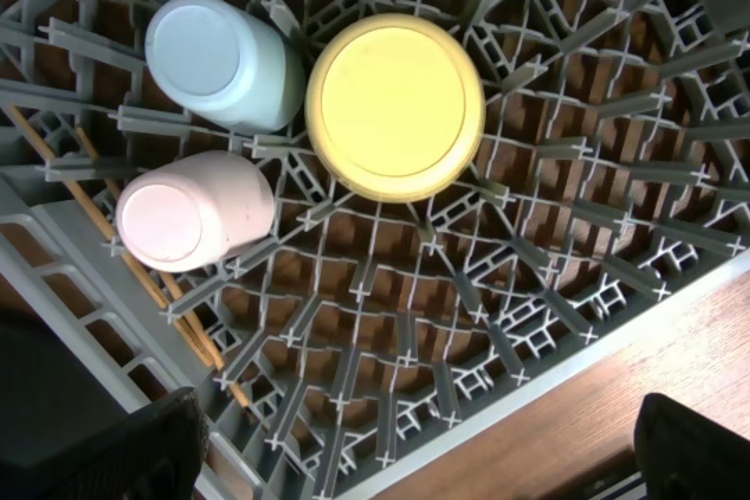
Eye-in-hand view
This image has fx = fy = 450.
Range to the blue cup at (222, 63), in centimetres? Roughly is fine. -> approximately 23 cm
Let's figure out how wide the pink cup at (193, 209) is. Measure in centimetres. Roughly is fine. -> approximately 6 cm
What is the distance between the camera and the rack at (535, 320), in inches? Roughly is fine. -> approximately 15 in
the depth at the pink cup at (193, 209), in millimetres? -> approximately 246 mm
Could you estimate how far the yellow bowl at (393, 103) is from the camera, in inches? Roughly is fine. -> approximately 10 in
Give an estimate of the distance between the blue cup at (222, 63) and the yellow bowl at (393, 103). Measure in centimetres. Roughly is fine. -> approximately 9 cm
